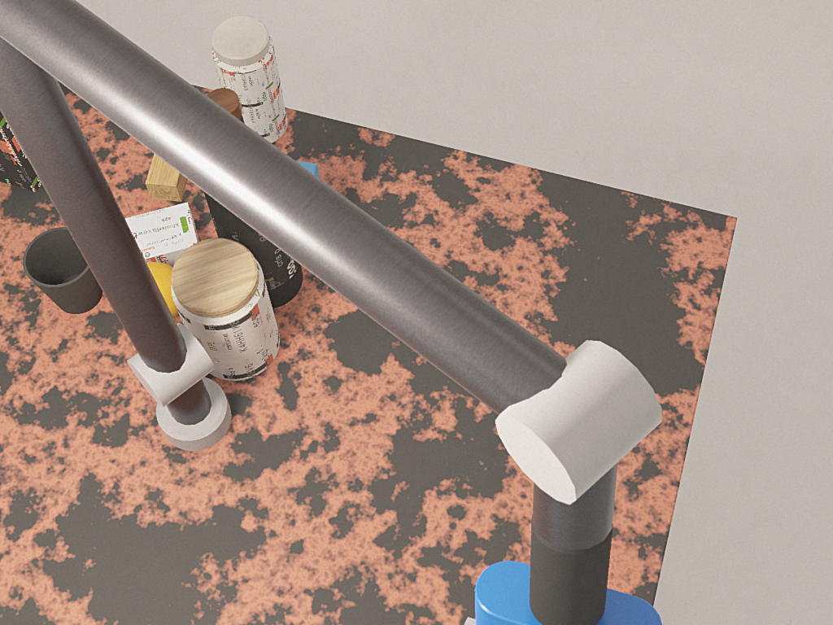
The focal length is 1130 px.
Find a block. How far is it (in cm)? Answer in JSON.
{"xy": [164, 181], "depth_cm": 125.8}
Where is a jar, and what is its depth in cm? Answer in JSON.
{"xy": [250, 73], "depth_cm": 120.3}
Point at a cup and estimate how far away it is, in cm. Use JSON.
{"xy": [60, 267], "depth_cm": 121.6}
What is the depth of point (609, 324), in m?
1.20
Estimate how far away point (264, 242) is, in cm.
110.3
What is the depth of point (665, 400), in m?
1.15
